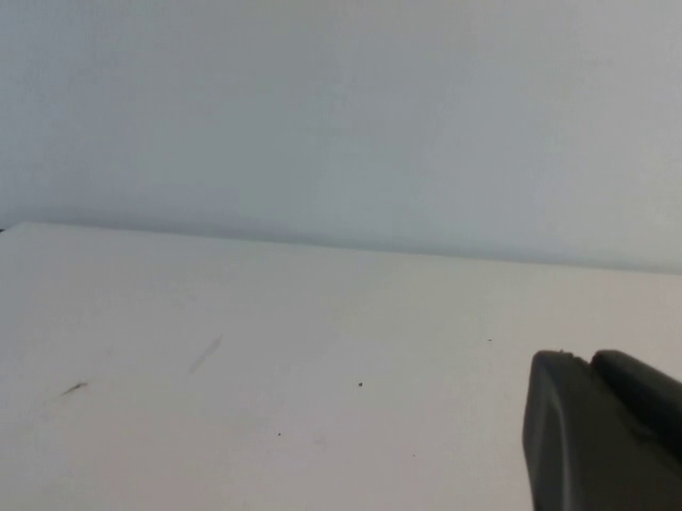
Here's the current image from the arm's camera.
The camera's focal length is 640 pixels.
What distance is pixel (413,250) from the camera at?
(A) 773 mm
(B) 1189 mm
A
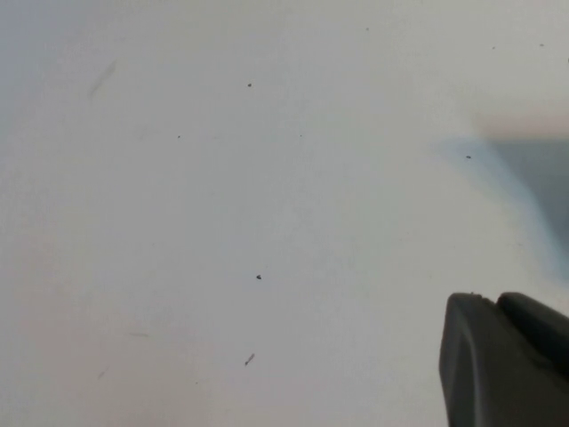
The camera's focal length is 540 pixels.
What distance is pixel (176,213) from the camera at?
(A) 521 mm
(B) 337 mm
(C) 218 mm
B
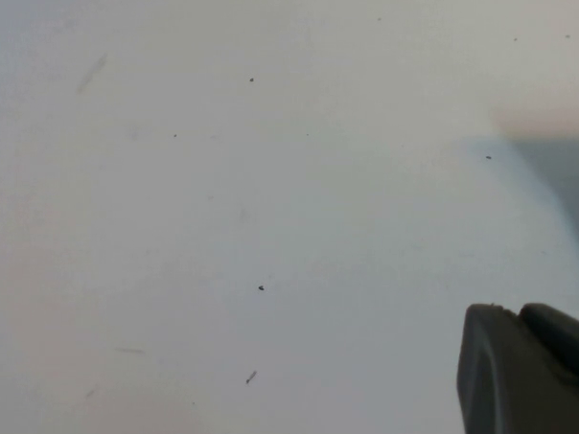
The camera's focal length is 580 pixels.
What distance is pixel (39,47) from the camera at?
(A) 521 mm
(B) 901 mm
A
